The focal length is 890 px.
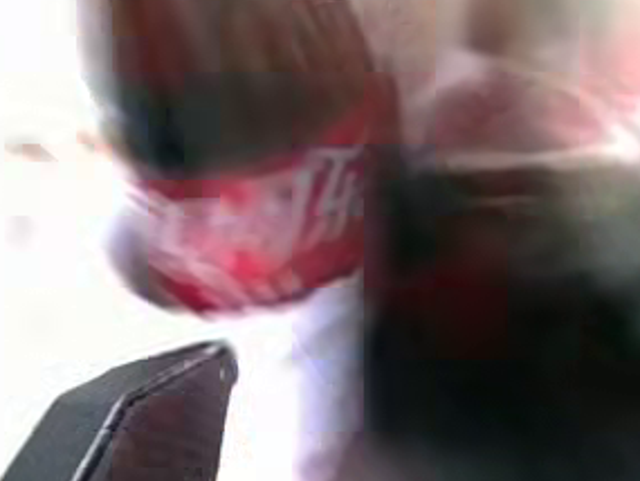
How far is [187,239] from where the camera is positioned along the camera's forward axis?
0.16 meters

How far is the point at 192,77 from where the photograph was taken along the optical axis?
5.98 inches

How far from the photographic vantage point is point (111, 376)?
0.09 meters

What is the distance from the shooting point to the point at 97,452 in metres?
0.07

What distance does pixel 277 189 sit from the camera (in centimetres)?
15.5

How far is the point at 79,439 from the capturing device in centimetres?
7.4

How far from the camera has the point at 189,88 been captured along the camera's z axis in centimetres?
15.3
